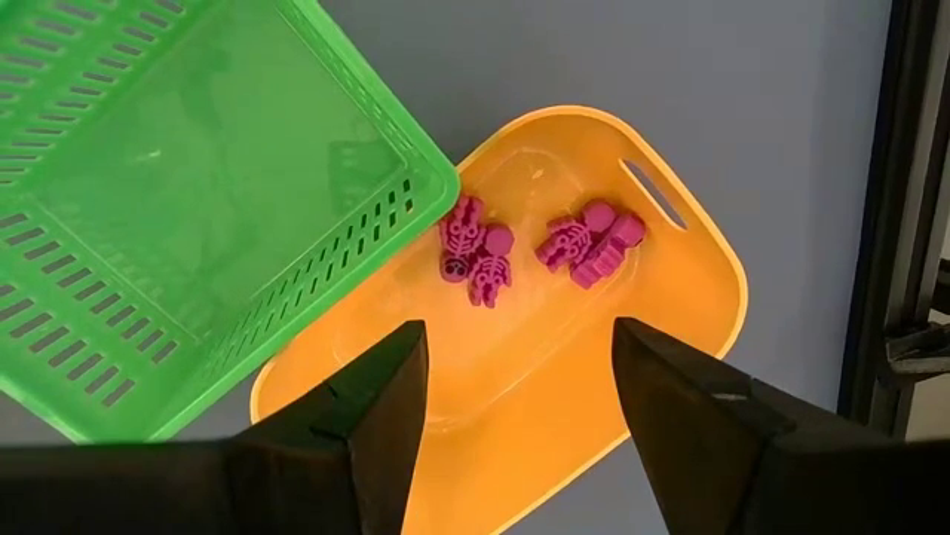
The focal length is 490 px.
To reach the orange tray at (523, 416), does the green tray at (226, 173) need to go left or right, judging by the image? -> right
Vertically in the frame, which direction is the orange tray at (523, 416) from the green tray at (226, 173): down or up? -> down
